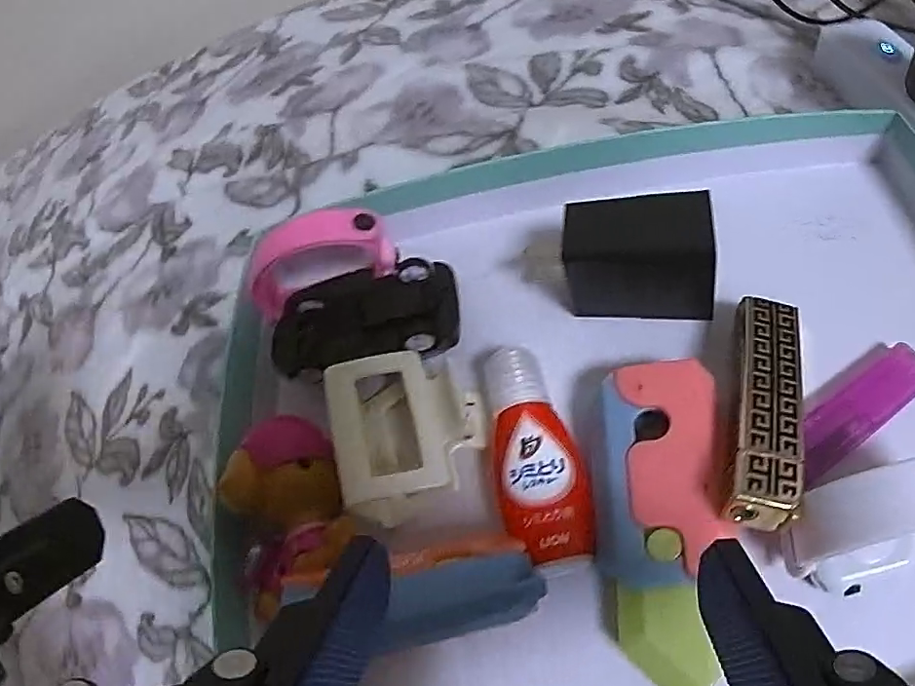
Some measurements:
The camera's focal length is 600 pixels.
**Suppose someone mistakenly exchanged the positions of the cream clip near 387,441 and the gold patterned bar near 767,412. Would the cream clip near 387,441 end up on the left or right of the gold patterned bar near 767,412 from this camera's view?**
right

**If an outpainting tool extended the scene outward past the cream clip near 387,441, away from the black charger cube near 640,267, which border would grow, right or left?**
left

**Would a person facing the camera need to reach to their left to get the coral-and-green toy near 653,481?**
yes

